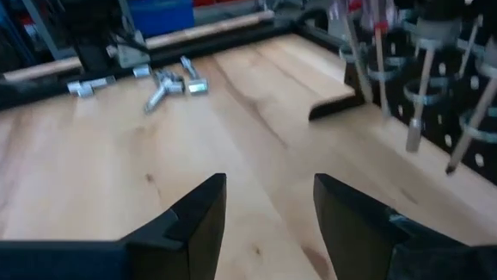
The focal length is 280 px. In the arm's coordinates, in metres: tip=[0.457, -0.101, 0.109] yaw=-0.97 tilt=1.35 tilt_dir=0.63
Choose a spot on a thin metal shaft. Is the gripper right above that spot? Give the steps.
Thin metal shaft: at (489, 93)
Spot straight below the gripper: below the picture
Gap right in the picture ≈ 0.120 m
Gap up in the picture ≈ 0.053 m
Picture right, in the arm's axes = (cos(yaw), sin(yaw)) = (cos(-0.97), sin(-0.97)) = (0.565, -0.825)
Picture up, in the arm's axes = (-sin(yaw), cos(yaw)) = (0.825, 0.565)
Move = gap right × picture right + gap up × picture up = 0.120 × (0.565, -0.825) + 0.053 × (0.825, 0.565) = (0.112, -0.069) m
Target = tip + move = (0.457, -0.101) + (0.112, -0.069) = (0.569, -0.170) m
Length of the move = √(0.112² + (-0.069)²) = 0.132 m
Lined up (within 0.02 m)? 0.132 ≥ 0.02, so no
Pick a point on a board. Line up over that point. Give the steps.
Board: at (82, 164)
Spot straight below the gripper: below the picture
Gap right in the picture ≈ -0.206 m
Gap up in the picture ≈ 0.154 m
Picture right, in the arm's axes = (cos(yaw), sin(yaw)) = (cos(-0.97), sin(-0.97)) = (0.565, -0.825)
Picture up, in the arm's axes = (-sin(yaw), cos(yaw)) = (0.825, 0.565)
Move = gap right × picture right + gap up × picture up = -0.206 × (0.565, -0.825) + 0.154 × (0.825, 0.565) = (0.011, 0.257) m
Target = tip + move = (0.457, -0.101) + (0.011, 0.257) = (0.468, 0.156) m
Length of the move = √(0.011² + 0.257²) = 0.257 m
Lined up before moving (within 0.02 m)? 0.257 ≥ 0.02, so no
